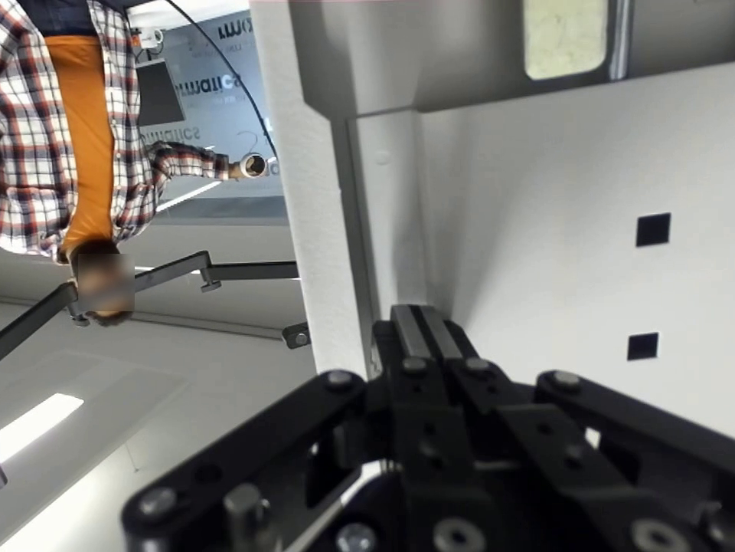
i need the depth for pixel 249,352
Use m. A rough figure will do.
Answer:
approximately 3.6 meters
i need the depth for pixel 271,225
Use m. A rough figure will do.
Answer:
approximately 3.7 meters
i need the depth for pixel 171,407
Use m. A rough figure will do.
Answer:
approximately 2.8 meters
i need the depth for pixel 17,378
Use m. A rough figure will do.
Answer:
approximately 3.0 meters
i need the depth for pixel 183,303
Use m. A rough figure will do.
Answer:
approximately 4.3 meters
